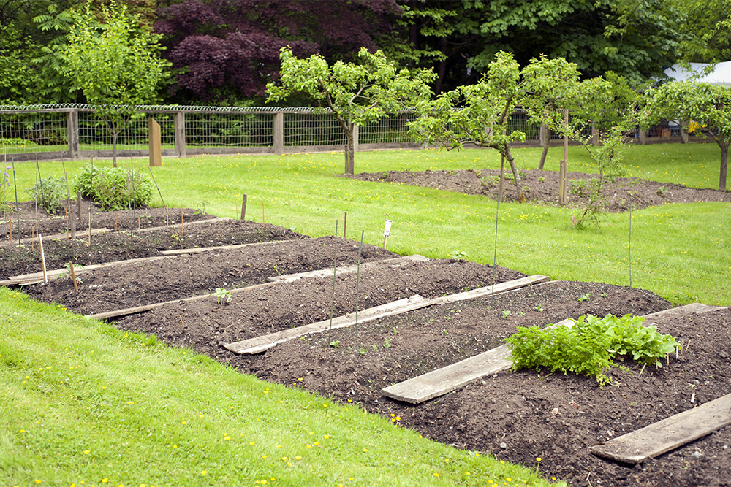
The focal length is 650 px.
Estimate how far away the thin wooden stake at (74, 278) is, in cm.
605.1
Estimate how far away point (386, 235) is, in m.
7.373
